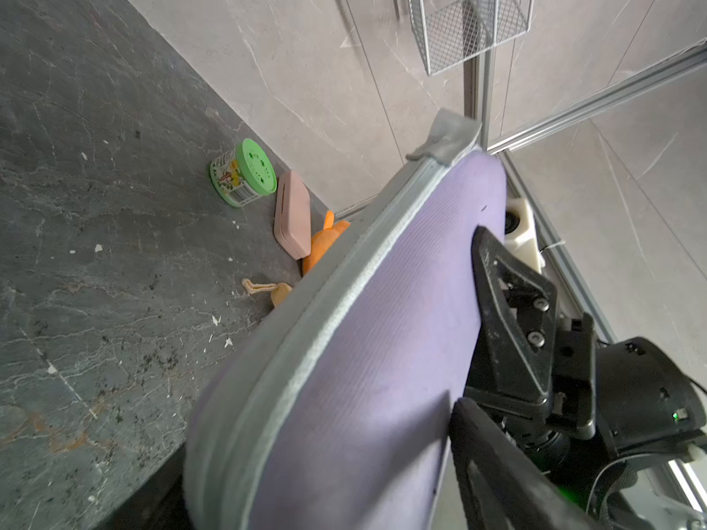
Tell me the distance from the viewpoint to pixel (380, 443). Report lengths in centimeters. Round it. 7 centimeters
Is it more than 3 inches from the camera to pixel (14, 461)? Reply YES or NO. YES
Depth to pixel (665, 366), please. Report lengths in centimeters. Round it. 18 centimeters
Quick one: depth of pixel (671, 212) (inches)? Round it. 26 inches
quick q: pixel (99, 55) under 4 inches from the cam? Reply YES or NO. NO
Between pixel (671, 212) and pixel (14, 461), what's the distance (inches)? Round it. 39 inches
